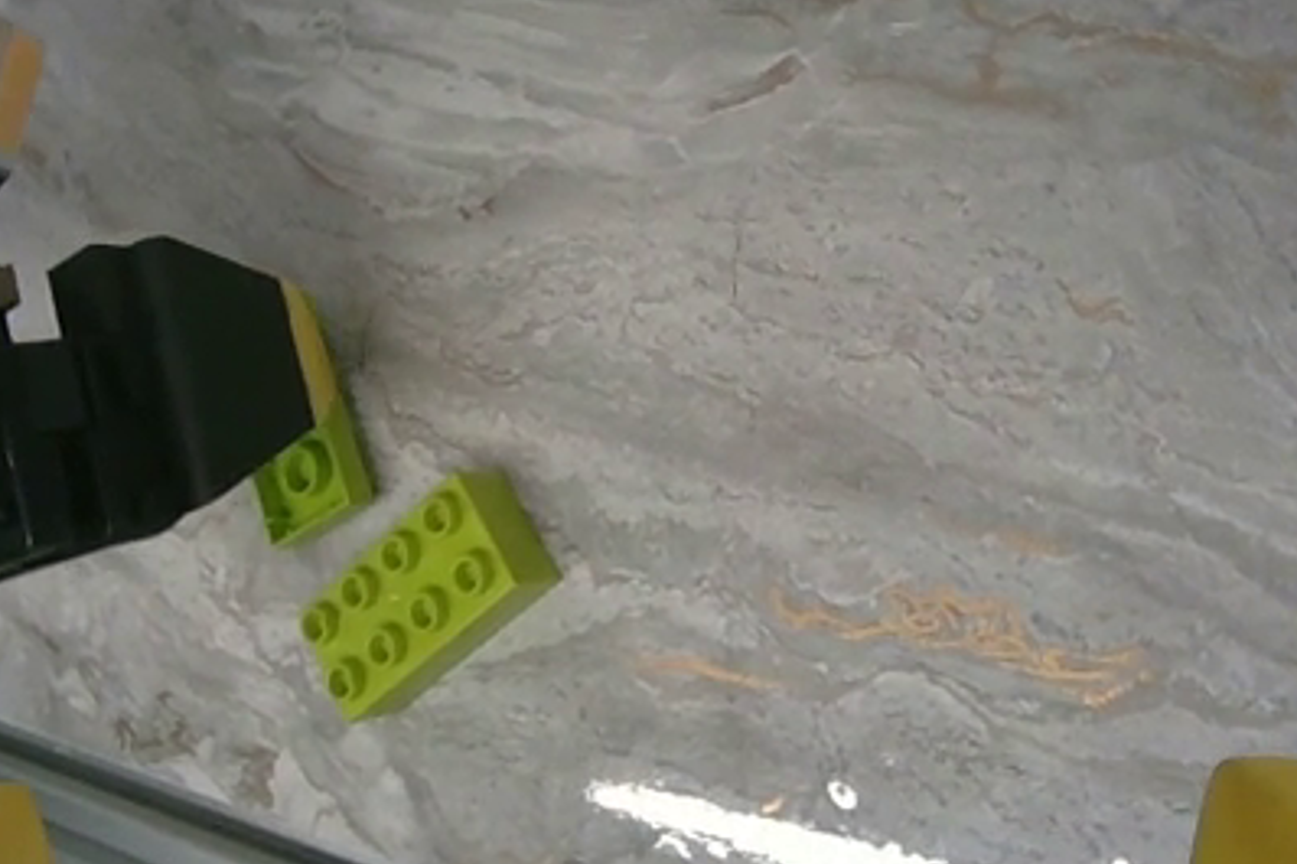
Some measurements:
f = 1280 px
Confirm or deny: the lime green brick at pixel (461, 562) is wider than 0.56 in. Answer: Yep
